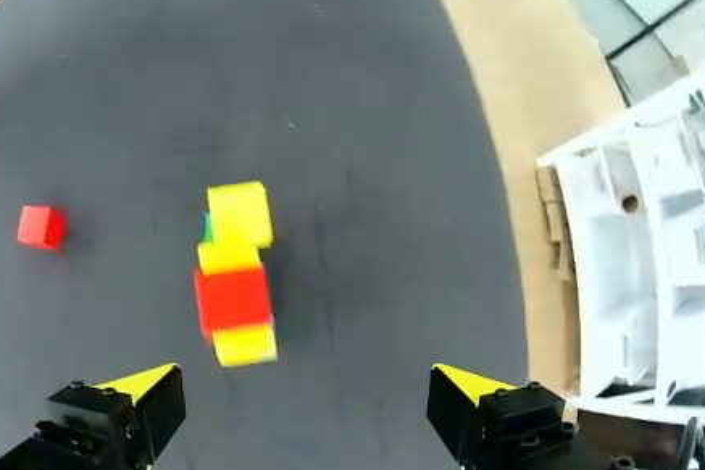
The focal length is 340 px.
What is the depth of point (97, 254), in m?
0.234
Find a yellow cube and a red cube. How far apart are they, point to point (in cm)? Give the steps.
Yellow cube: pixel (237, 205), depth ≈ 17.6 cm
Red cube: pixel (44, 225), depth ≈ 20.0 cm
Offset across the image ≈ 16.9 cm
Depth offset = 20.0 - 17.6 = 2.4 cm
Distance = √(offset across the image² + depth offset²) = √(16.9² + 2.4²) = 17.1 cm
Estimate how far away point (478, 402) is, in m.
0.075
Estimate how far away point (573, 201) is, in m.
1.127
